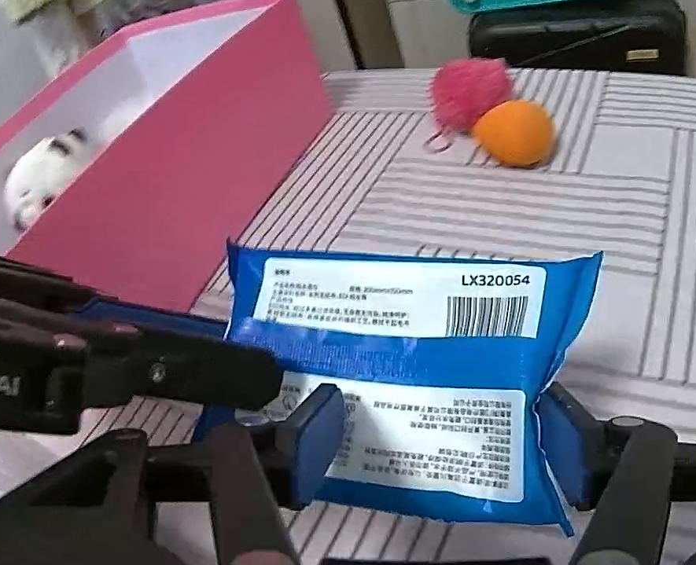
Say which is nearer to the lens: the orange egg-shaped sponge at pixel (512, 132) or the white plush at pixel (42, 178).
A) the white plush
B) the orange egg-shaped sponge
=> B)
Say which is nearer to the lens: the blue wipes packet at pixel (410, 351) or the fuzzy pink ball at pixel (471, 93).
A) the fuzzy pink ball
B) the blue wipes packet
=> B)
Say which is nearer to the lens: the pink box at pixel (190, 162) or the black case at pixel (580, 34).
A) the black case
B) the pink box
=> B)
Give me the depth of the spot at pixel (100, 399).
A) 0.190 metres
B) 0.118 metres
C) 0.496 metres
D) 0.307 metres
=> B)
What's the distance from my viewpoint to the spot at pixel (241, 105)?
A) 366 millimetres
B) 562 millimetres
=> A)
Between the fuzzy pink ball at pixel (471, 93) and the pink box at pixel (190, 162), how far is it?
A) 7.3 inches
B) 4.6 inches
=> A)
